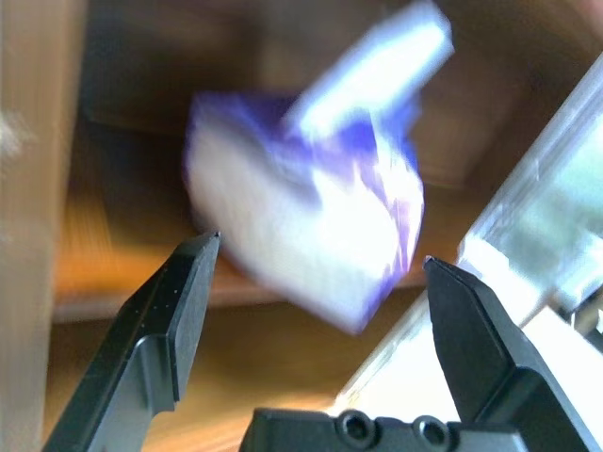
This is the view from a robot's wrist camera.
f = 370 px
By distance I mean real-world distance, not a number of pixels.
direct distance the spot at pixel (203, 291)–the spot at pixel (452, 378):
0.071 m
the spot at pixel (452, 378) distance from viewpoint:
0.098 m
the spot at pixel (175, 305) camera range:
0.077 m
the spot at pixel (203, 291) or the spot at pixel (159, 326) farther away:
the spot at pixel (203, 291)
